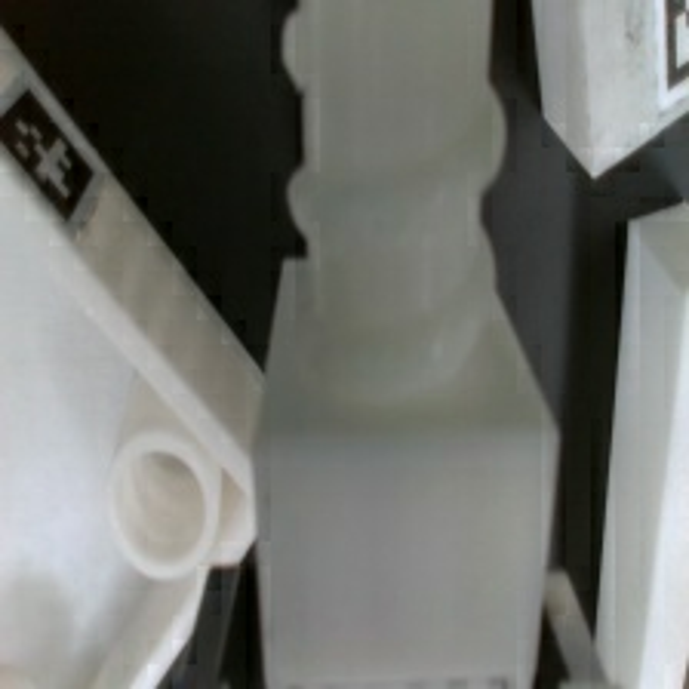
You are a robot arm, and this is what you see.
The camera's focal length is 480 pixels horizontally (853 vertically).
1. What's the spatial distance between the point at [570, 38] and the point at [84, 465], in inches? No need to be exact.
7 inches
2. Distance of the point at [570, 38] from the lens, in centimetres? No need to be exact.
12 centimetres
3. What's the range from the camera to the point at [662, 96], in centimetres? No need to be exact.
12 centimetres
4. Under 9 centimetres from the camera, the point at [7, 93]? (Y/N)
N
